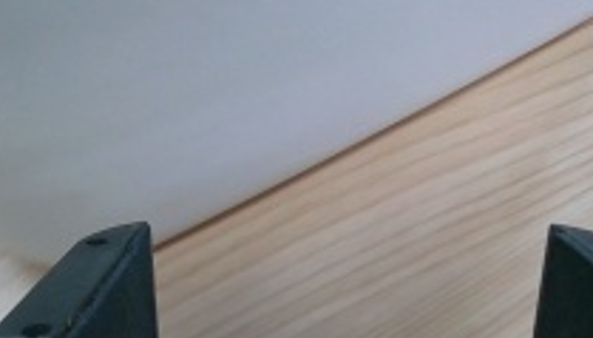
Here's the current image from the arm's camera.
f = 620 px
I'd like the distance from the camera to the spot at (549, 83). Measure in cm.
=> 21.8 centimetres
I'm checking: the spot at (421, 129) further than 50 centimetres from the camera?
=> no
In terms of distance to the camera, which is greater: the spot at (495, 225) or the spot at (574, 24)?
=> the spot at (574, 24)
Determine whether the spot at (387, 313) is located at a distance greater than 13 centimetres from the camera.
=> yes
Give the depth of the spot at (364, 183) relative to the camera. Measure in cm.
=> 19.2 centimetres
